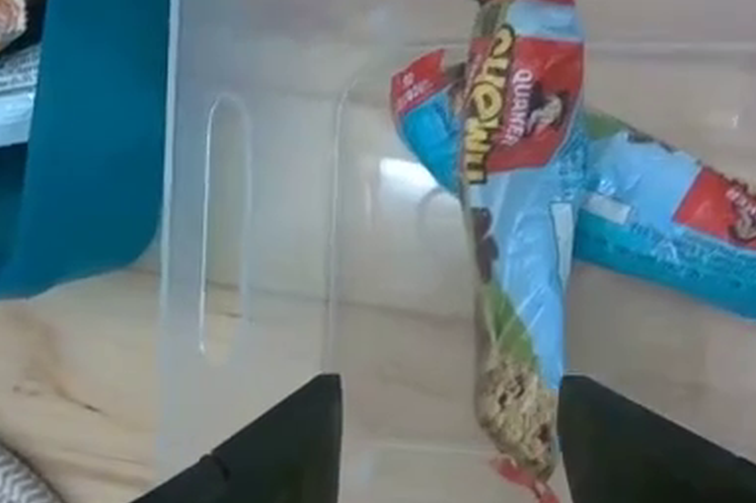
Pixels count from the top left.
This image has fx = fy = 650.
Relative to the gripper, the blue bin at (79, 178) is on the left.
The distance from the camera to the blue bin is 6 inches.
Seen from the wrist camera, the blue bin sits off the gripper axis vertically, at 1 inch up.
